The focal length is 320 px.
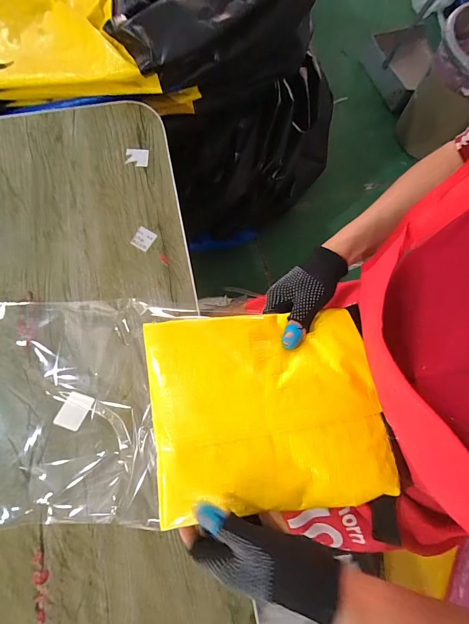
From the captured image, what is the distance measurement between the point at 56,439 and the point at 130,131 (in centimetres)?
44.4

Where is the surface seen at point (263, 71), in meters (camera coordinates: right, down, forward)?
(0.052, -0.434, 0.576)

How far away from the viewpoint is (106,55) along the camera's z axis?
48.0 cm

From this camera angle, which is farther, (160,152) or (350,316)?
(160,152)

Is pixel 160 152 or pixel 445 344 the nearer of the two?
pixel 445 344

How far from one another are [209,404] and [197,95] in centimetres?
53.5

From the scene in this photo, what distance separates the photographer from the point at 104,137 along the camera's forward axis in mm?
480

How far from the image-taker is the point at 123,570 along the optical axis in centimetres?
34.6

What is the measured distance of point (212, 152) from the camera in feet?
2.219

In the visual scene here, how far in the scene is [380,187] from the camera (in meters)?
1.039

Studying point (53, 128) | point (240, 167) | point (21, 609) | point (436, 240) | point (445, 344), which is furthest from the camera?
point (240, 167)

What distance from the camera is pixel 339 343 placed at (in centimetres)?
34.3

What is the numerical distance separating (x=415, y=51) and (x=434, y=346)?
1516mm

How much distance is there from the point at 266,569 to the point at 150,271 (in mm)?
346

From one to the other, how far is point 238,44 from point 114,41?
0.189m

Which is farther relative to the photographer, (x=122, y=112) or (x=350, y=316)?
(x=122, y=112)

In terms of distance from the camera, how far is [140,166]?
47.5cm

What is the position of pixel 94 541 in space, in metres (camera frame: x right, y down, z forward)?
(-0.154, 0.254, 0.353)

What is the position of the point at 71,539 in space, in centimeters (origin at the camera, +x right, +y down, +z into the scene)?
(-18.0, 25.1, 35.3)

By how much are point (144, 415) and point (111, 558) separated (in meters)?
0.156

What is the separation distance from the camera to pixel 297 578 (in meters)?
0.259

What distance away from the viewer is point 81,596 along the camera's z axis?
33.9cm

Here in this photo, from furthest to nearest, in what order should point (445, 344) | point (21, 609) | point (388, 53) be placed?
1. point (388, 53)
2. point (21, 609)
3. point (445, 344)
